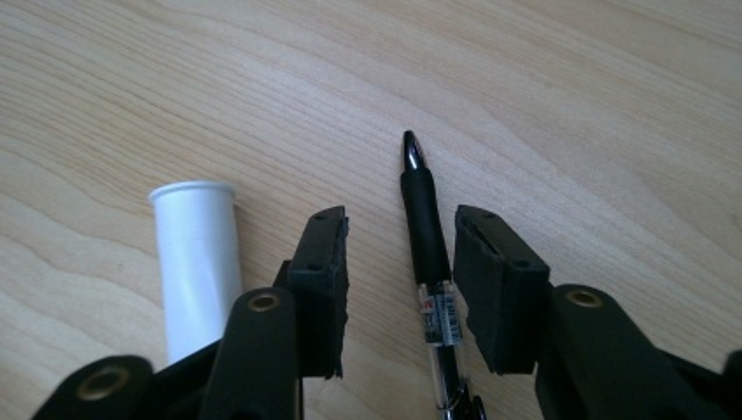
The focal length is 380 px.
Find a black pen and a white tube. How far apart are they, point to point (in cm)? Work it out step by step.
Black pen: at (426, 228), depth ≈ 12.7 cm
White tube: at (200, 263), depth ≈ 11.4 cm
Difference in the image plane ≈ 7.0 cm
Depth difference = 12.7 − 11.4 = 1.3 cm
Straight-line distance = √(difference in the image plane² + depth difference²) = √(7.0² + 1.3²) = 7.1 cm
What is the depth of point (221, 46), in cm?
16.0
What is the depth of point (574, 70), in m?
0.149
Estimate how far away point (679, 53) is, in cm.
14.8
